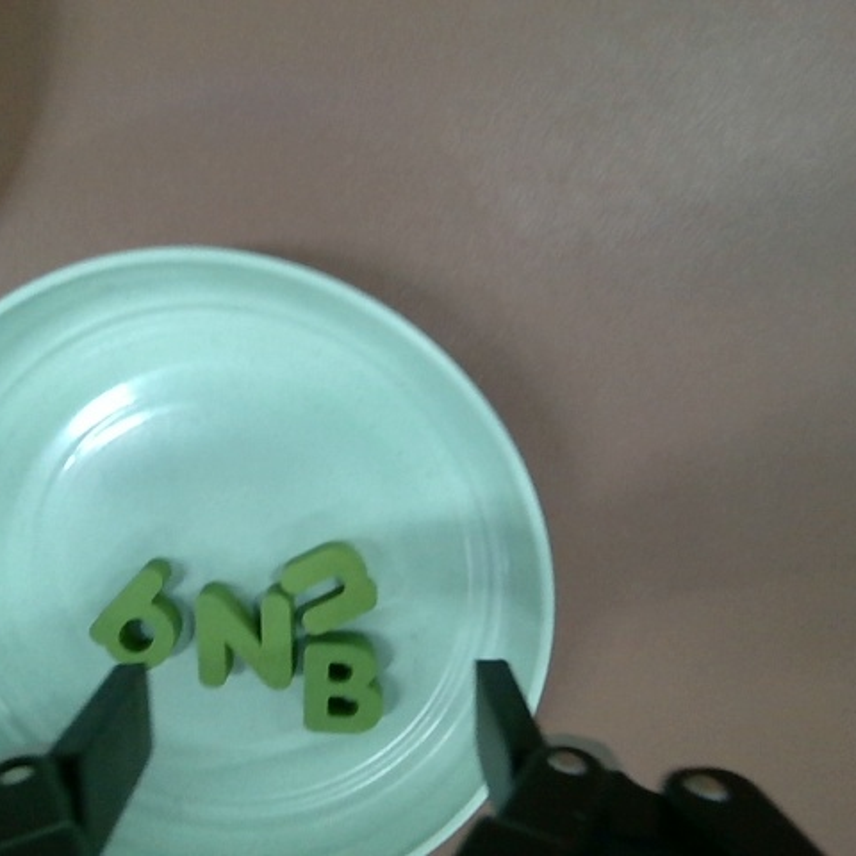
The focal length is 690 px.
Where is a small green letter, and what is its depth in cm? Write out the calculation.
Location: (134, 628)
Opposite edges: (121, 593), (175, 643)
Size in the image = √((175 - 121)² + (643 - 593)²) = 74 px
True size ≈ 2.3 cm
Distance = focal length · true size / size in the image = 690 · 2.3 / 74 = 21.4 cm
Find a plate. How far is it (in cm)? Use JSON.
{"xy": [214, 411], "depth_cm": 20.8}
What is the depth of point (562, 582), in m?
0.214
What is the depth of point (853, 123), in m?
0.186
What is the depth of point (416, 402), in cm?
19.6
